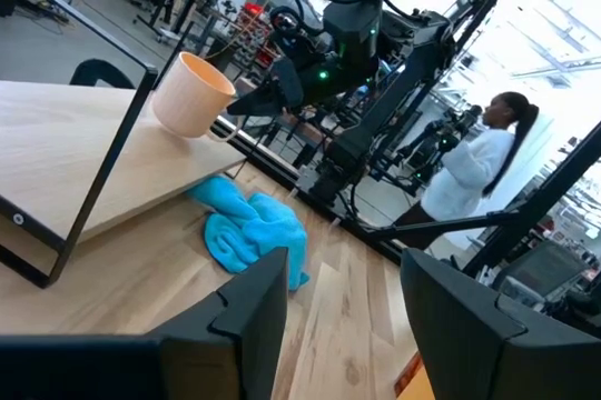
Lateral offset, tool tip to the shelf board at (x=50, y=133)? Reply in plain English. The horizontal offset in the image from the tool tip to the shelf board at (x=50, y=133) is 0.260 m left.
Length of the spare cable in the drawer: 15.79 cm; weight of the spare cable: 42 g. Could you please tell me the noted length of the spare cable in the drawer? 15.79 cm
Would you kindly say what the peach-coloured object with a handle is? A mug
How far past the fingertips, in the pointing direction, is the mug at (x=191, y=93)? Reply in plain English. The gripper's remaining advance to be level with the mug at (x=191, y=93) is 0.399 m.
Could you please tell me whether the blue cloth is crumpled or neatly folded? Crumpled
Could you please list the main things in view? In view are a mug, a wooden shelf with a black metal frame, a blue cloth, a robot arm, gripper fingers, a wooden tabletop and a person in a white top.
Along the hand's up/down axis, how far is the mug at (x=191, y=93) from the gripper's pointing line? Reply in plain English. The vertical component of the mug at (x=191, y=93)'s offset from the gripper axis, in the wrist image, is 0.029 m up.
